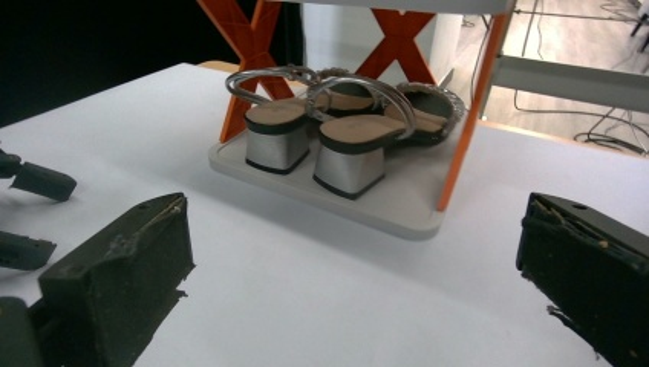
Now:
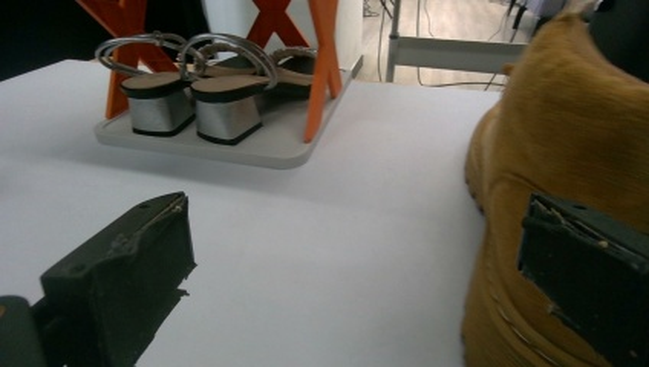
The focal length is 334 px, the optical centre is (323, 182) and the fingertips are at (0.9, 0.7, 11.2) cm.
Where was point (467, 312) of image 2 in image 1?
out of view
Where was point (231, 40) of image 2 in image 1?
[370, 84]
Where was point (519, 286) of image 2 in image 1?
out of view
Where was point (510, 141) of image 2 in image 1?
out of view
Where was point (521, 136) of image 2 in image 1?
out of view
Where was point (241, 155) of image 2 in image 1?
[362, 214]
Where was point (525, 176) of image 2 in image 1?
out of view
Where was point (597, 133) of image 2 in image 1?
out of view
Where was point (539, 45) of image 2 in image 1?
out of view
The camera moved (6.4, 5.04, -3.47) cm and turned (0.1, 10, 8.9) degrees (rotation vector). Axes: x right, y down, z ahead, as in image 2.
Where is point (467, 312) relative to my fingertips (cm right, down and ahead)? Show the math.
Match in image 1: out of view, so can't triangulate
Depth by eye ≈ 17.8 cm
Right of the camera = (x - centre x) · depth / focal length = (467 - 323) · 17.8 / 334 = 7.7 cm
Down from the camera = (y - centre y) · depth / focal length = (312 - 182) · 17.8 / 334 = 6.9 cm
From the fingertips = (right, down, depth) - fingertips = (7.7, 6.9, 17.8) - (0.9, 0.7, 11.2) = (6.8, 6.2, 6.6) cm
Would the fingertips close on that exact spot? no
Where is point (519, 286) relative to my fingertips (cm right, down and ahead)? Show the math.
Match in image 1: out of view, so can't triangulate
Depth by eye ≈ 13.1 cm
Right of the camera = (x - centre x) · depth / focal length = (519 - 323) · 13.1 / 334 = 7.7 cm
Down from the camera = (y - centre y) · depth / focal length = (286 - 182) · 13.1 / 334 = 4.1 cm
From the fingertips = (right, down, depth) - fingertips = (7.7, 4.1, 13.1) - (0.9, 0.7, 11.2) = (6.8, 3.4, 1.9) cm
Would the fingertips close on that exact spot? no
